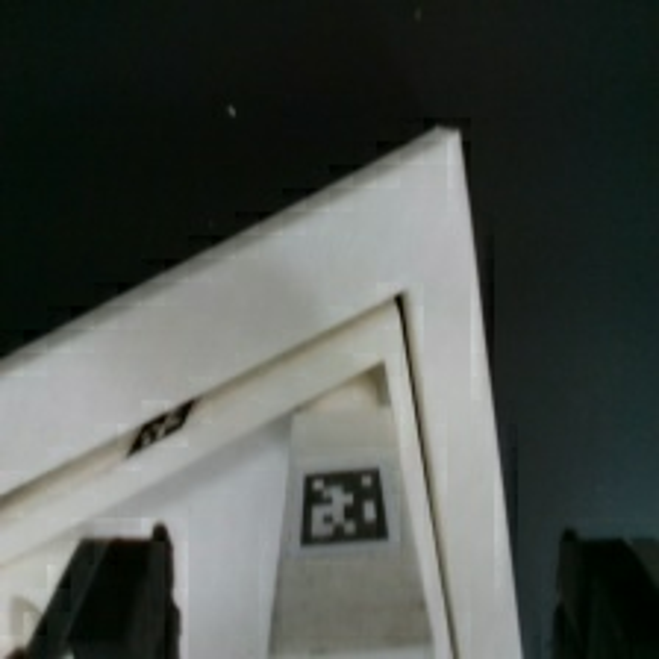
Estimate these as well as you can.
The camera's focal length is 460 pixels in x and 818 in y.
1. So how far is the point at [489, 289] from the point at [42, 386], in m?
Measured in 3D, the distance from the point at [489, 289] to the point at [42, 386] is 0.148 meters.
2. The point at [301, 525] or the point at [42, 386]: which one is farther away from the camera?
Of the point at [301, 525] and the point at [42, 386], the more distant from the viewpoint is the point at [42, 386].
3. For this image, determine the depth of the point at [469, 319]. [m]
The z-distance from the camera to the point at [469, 319] is 0.140 meters.
